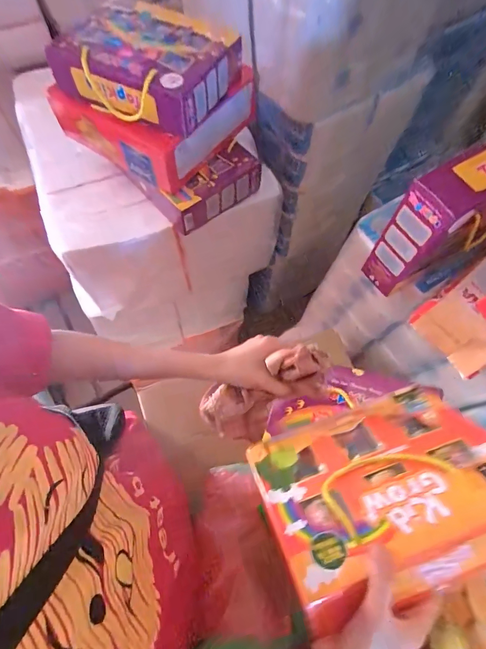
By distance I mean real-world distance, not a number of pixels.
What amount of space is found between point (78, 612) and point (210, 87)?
0.662 meters

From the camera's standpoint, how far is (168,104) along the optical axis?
53.6 cm

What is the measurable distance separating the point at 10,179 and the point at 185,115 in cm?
78.1

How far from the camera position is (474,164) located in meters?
0.427

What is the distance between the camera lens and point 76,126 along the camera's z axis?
0.652 m

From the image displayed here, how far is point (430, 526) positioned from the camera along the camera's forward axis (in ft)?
0.963

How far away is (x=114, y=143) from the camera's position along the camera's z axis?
636mm

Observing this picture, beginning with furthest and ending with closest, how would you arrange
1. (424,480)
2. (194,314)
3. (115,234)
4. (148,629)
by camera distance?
(194,314) > (115,234) > (424,480) > (148,629)

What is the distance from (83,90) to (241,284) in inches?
23.08

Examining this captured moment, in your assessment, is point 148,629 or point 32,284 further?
point 32,284

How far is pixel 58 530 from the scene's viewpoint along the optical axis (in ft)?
0.727

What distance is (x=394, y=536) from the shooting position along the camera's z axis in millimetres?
291

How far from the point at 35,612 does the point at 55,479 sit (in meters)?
0.072

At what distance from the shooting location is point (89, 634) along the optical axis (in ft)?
0.695

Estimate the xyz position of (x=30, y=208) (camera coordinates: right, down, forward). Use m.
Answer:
(-0.686, -0.371, 1.127)

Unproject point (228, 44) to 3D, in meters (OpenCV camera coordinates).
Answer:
(-0.024, -0.438, 0.564)

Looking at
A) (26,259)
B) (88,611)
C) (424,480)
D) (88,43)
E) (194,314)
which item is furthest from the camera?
(26,259)

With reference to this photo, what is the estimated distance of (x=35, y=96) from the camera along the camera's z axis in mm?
809

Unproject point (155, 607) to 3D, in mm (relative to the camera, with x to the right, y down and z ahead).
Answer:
(-75, 242, 285)

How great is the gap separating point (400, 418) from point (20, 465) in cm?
39.5

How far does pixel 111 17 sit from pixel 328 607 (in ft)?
2.681

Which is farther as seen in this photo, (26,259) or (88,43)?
(26,259)
